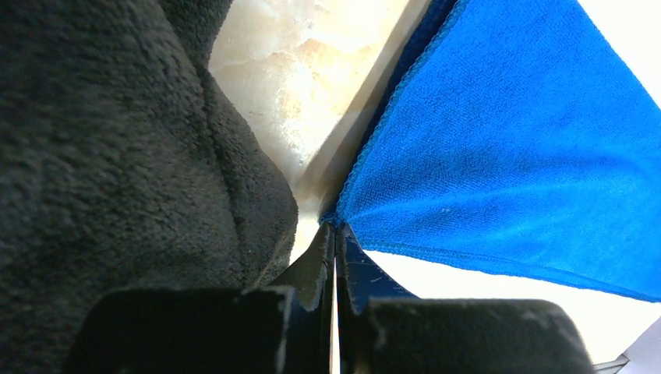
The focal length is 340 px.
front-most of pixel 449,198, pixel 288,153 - pixel 288,153
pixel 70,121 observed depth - 40 mm
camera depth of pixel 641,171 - 255 mm
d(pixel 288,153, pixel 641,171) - 279 mm
